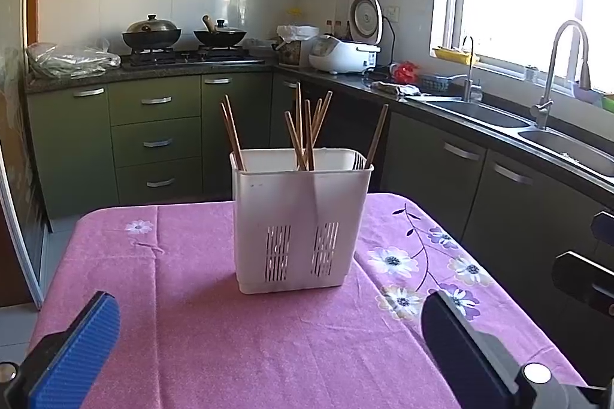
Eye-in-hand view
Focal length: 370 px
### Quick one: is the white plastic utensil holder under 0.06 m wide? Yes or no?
no

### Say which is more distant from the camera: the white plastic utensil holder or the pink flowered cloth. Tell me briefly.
Farther: the white plastic utensil holder

